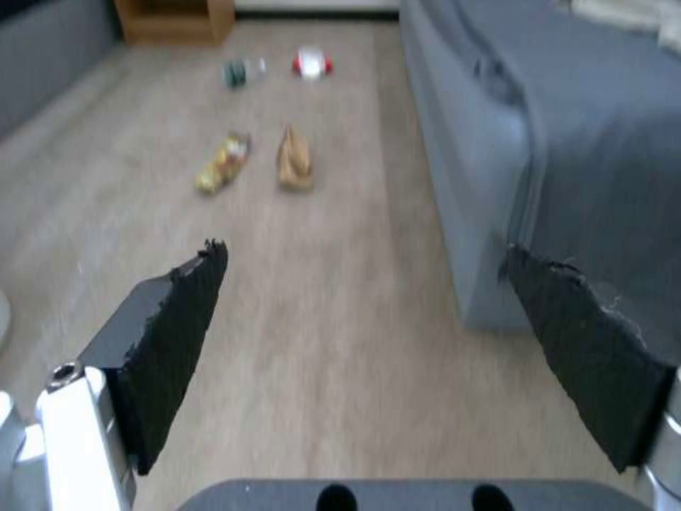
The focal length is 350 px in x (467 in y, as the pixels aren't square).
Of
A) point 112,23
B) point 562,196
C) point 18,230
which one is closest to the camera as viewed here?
point 562,196

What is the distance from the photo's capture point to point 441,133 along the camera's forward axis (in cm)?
74.5

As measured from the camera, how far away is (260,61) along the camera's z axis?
130.8 cm

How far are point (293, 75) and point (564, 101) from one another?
1.09 meters

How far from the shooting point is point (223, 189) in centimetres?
85.8

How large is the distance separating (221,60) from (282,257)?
989mm

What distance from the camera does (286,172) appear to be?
84.3 cm

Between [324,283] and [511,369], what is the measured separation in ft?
1.12

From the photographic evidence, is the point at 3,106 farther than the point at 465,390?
Yes

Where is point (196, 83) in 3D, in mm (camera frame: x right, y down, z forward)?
(-533, -479, 1263)

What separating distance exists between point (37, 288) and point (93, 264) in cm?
9.4

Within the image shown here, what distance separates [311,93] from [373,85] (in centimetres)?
22.9

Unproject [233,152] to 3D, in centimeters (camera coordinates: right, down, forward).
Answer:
(-29.6, -21.4, 94.4)

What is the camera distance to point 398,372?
21.89 inches

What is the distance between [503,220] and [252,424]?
1.328 ft

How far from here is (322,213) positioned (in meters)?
0.80

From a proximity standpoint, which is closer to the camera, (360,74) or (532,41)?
(532,41)

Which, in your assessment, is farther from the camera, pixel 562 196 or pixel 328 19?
pixel 328 19

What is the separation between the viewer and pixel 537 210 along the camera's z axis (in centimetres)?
40.4

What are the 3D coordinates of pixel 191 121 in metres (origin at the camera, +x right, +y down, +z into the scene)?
(-0.472, -0.319, 1.078)

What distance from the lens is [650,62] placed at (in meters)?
0.48

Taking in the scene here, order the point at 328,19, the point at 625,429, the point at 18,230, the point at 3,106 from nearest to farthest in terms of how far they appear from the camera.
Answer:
the point at 625,429 → the point at 18,230 → the point at 3,106 → the point at 328,19

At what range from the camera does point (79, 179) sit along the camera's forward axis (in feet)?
2.90
